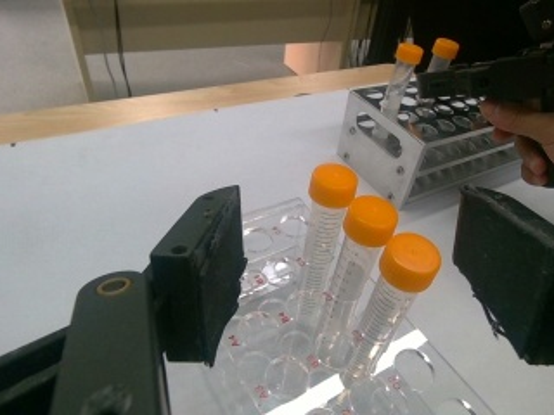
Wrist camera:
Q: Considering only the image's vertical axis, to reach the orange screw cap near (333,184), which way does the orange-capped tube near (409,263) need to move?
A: up
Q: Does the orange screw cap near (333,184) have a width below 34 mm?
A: yes
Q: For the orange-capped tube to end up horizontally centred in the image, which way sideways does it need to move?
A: left
